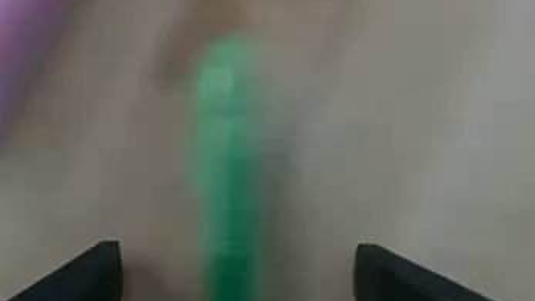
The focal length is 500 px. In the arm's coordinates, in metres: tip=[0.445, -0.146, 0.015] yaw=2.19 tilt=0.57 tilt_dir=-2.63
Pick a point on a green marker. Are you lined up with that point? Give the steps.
Green marker: at (228, 210)
Where the gripper would land: (247, 271)
Gap right in the picture ~ -0.004 m
Gap up in the picture ~ 0.013 m
Picture right, in the arm's axes = (cos(yaw), sin(yaw)) = (cos(2.19), sin(2.19)) = (-0.580, 0.814)
Picture up, in the arm's axes = (-sin(yaw), cos(yaw)) = (-0.814, -0.580)
Move = gap right * picture right + gap up * picture up = -0.004 * (-0.580, 0.814) + 0.013 * (-0.814, -0.580) = (-0.008, -0.011) m
New position = tip + move = (0.445, -0.146) + (-0.008, -0.011) = (0.437, -0.157) m
Distance to move = sqrt((-0.008)**2 + (-0.011)**2) = 0.014 m
Lined up (within 0.02 m)? 0.014 < 0.02, so yes
